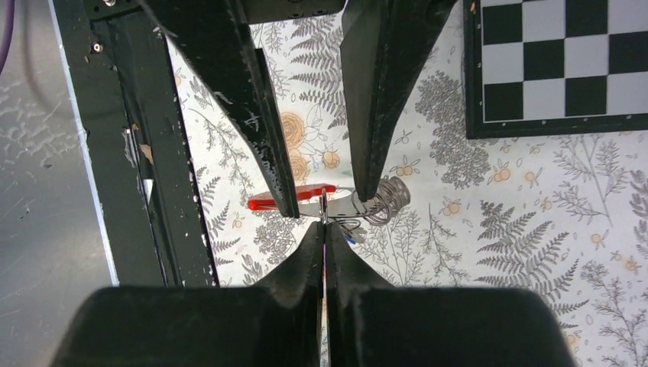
- How far is the chessboard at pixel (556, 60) laterally from where the fingertips are, in inches? Return JSON. Use signs: + is right.
- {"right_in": 8.3}
- Tell me how much farther the gripper must advance to line up with the chessboard. I need it in inches. Return JSON.
- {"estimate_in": 7.8}
